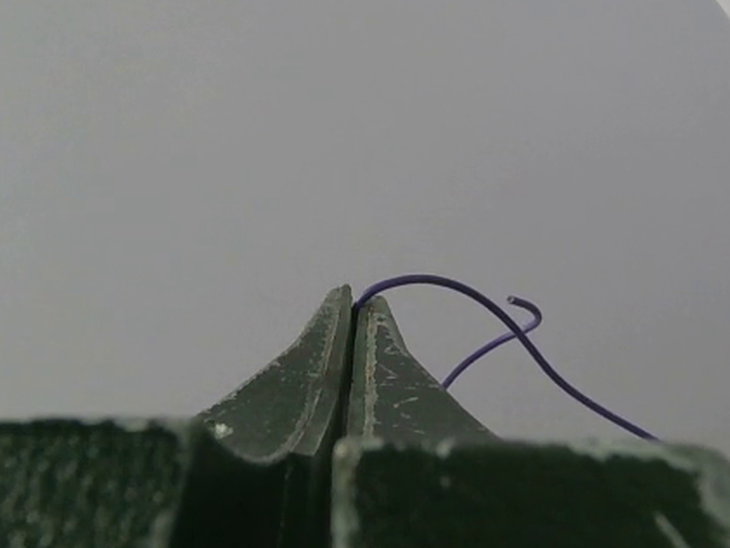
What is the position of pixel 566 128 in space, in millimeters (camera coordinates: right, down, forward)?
(208, -150, 681)

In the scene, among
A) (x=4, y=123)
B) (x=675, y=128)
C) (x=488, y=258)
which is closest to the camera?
(x=4, y=123)

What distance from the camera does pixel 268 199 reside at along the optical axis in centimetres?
60.7

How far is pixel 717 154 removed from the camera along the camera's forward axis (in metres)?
0.72

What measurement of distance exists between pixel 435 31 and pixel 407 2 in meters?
0.04

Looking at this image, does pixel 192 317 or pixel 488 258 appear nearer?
pixel 192 317

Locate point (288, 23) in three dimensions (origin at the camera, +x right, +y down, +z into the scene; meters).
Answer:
(-0.071, -0.232, 0.614)

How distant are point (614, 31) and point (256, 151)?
40.3 centimetres

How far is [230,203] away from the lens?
598 millimetres

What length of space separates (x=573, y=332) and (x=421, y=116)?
266 millimetres

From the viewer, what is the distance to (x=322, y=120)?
62.0 cm

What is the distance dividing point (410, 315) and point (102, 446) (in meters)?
0.61

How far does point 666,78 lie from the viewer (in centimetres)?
71.0

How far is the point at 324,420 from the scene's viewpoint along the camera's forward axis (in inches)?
3.22

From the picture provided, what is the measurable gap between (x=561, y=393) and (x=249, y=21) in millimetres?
467

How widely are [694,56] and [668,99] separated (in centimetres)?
6.3

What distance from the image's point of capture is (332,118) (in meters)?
0.62

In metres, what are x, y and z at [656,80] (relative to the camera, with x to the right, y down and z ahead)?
(0.316, -0.210, 0.707)

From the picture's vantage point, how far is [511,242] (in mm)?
665

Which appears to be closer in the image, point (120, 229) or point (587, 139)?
point (120, 229)

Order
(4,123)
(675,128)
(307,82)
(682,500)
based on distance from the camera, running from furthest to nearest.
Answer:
(675,128) > (307,82) > (4,123) > (682,500)

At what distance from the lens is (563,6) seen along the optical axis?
2.239 ft
